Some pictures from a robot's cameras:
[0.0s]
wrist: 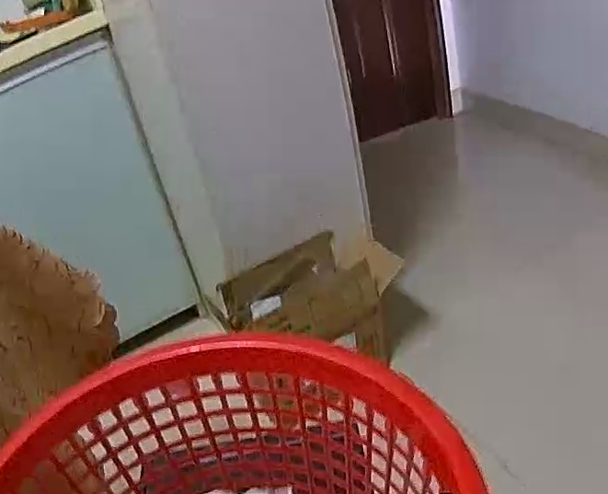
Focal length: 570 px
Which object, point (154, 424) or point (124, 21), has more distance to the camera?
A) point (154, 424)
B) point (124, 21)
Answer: B
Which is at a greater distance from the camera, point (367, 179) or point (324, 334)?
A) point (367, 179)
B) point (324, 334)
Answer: A
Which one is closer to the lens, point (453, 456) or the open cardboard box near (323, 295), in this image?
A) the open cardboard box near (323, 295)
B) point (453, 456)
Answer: B
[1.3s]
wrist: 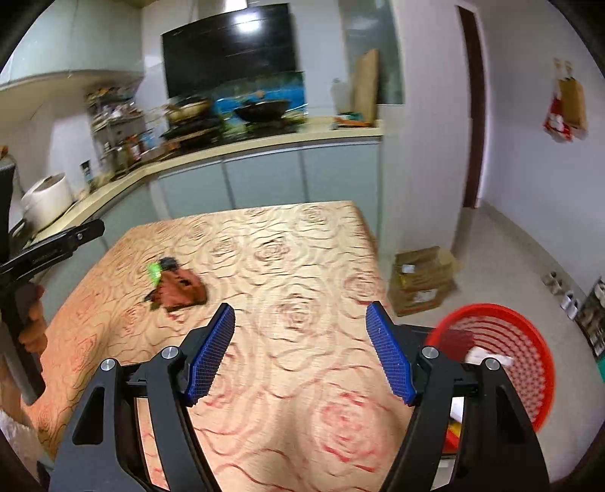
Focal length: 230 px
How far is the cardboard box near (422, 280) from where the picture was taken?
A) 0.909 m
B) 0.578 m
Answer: A
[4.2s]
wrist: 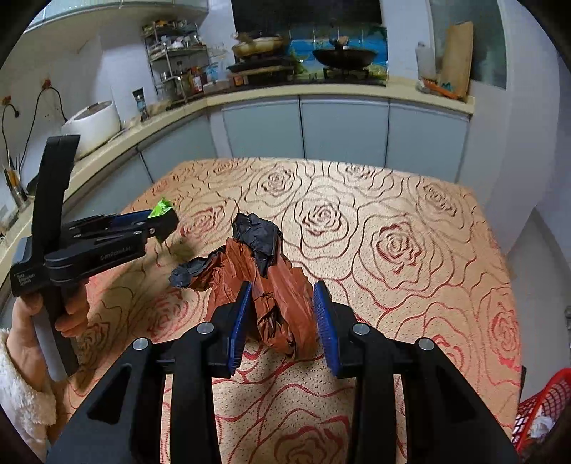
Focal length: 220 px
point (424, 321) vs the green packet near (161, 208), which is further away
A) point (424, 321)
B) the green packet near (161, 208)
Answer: B
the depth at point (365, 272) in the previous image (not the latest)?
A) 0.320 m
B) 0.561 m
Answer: A
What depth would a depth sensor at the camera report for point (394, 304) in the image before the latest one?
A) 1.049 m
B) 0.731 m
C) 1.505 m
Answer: A
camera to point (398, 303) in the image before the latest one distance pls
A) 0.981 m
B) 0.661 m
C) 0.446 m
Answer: A
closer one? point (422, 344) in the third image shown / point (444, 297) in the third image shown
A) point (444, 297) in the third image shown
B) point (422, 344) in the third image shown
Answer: B
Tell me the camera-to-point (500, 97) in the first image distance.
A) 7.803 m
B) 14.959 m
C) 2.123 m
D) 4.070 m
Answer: C
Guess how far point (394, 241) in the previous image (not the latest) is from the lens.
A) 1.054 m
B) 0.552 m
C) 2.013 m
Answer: A
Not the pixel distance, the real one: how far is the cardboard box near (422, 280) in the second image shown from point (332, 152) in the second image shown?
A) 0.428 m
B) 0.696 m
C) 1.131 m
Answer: B
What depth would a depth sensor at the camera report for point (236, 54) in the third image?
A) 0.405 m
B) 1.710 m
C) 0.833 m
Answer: C
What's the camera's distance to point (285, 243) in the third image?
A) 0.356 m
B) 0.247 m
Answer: B
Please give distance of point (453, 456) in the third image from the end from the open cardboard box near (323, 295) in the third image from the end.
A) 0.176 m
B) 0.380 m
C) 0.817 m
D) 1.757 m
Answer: C
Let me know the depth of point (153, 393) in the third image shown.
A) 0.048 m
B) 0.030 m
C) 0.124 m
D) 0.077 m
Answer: A
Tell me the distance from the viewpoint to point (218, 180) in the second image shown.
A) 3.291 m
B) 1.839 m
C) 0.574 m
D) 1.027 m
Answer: D
